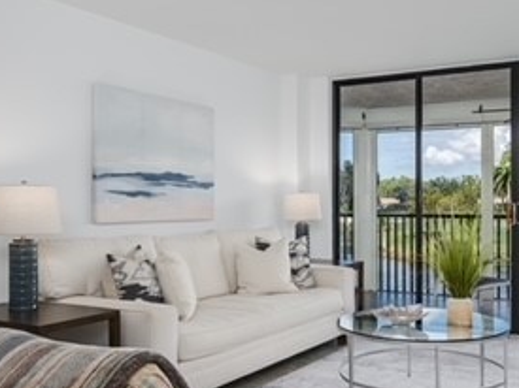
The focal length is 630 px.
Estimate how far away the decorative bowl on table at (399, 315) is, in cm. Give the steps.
Edges: (374, 315), (425, 313)
Physical size ~ 29.5 cm
Size in the image = sqrt((425 - 374)**2 + (315 - 313)**2) = 51 px
Distance = focal length * physical size / size in the image = 630 * 29.5 / 51 = 364.4 cm
